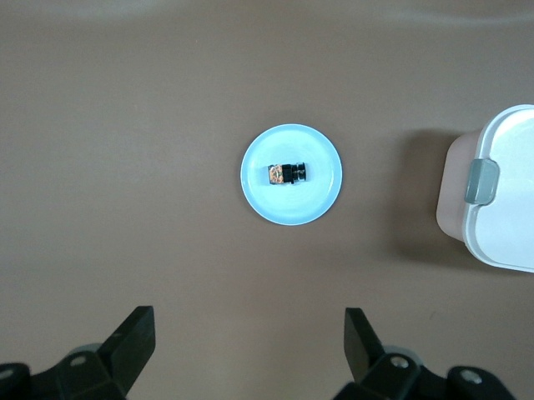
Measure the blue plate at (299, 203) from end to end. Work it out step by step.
Real span ≈ 18.6 cm
Edges: (291, 124), (291, 225)
Span in pixels = 225 − 124 = 101 px
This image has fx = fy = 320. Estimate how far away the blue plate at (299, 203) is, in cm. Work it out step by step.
Depth = focal length × real span ÷ span in pixels = 320 × 18.6 ÷ 101 = 58.9 cm
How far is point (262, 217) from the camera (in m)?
0.620
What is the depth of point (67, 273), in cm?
62.7
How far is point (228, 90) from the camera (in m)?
0.599
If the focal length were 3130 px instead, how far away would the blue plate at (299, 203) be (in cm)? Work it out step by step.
Depth = focal length × real span ÷ span in pixels = 3130 × 18.6 ÷ 101 = 576.4 cm
